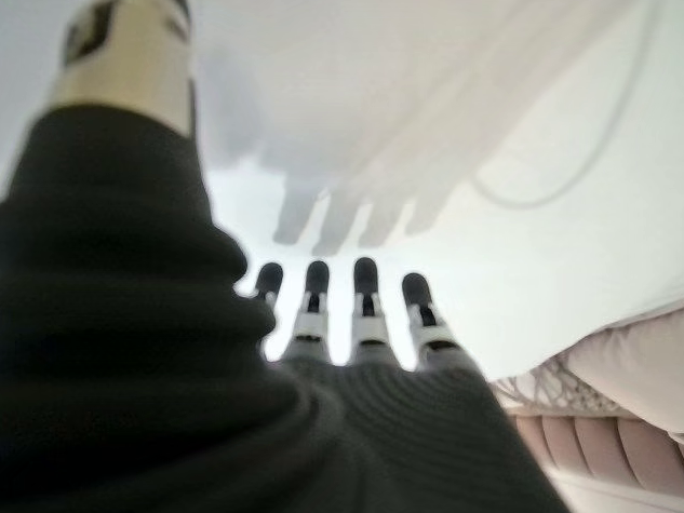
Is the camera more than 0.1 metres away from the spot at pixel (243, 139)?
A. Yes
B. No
A
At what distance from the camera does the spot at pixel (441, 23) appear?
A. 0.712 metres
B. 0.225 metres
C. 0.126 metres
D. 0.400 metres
C
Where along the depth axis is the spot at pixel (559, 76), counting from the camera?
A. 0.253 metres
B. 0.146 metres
B
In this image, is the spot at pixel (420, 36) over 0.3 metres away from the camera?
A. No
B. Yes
A
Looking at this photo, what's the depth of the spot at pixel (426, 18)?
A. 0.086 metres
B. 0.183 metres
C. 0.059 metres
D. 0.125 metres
D
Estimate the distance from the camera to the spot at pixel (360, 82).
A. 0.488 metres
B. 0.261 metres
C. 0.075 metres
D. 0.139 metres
D
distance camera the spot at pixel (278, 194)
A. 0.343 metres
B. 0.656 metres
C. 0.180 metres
C
